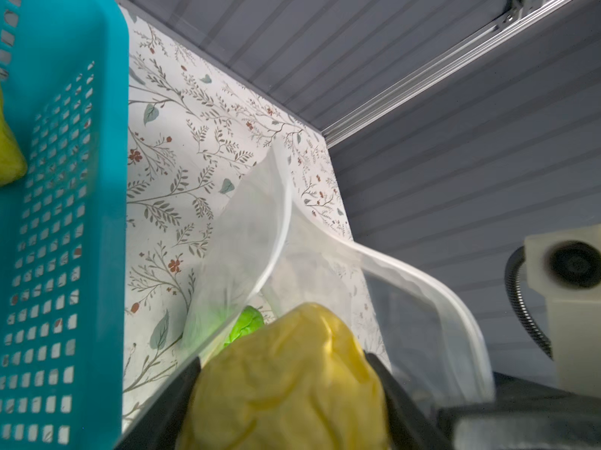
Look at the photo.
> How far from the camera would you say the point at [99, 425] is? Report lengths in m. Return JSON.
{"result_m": 0.095}
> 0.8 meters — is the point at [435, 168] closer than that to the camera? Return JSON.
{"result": true}
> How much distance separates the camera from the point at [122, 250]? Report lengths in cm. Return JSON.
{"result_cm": 12.0}
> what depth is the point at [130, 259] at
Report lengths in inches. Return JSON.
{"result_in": 8.5}
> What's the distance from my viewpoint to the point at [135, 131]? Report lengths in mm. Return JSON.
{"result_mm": 256}
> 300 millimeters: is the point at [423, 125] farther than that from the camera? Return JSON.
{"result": true}
